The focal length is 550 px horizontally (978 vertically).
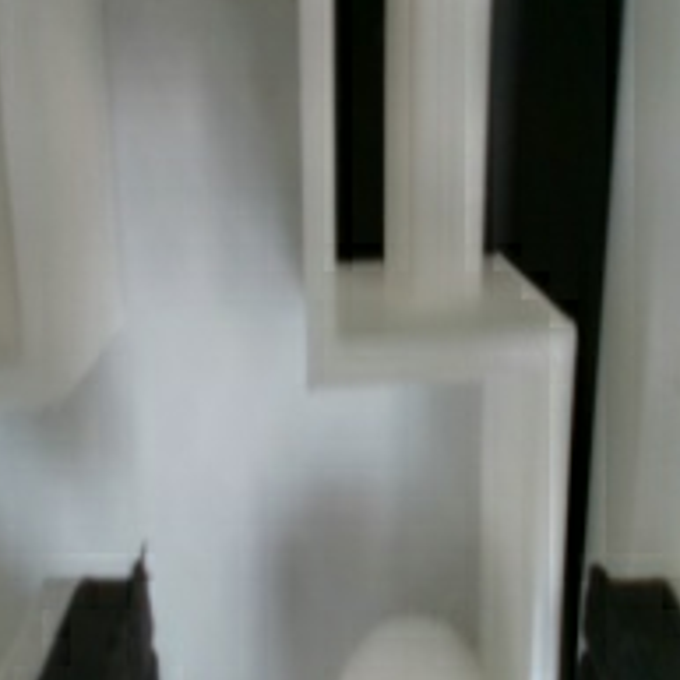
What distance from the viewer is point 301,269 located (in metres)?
0.10

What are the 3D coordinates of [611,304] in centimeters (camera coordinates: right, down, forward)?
(4.8, -0.4, 9.9)

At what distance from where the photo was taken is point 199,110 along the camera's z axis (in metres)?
0.09

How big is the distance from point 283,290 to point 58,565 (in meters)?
0.05

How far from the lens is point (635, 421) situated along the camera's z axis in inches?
3.66

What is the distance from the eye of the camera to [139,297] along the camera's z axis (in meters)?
0.10

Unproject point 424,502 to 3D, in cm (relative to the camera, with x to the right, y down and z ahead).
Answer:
(1.6, 1.7, 10.5)

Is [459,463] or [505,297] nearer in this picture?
[505,297]

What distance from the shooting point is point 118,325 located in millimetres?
95

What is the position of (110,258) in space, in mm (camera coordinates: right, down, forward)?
(-38, -8, 92)

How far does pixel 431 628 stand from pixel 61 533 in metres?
0.07

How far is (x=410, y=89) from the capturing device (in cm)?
7.8

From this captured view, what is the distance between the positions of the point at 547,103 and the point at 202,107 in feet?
0.19

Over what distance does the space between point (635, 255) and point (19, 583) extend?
0.11m

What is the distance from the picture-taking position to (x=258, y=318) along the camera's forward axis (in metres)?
0.10

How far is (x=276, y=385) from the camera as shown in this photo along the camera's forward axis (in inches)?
3.96

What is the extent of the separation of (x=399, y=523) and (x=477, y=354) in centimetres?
3.7

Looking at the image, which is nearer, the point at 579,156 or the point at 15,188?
the point at 15,188

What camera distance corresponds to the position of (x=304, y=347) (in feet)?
0.33

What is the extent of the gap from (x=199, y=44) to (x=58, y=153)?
0.083 feet
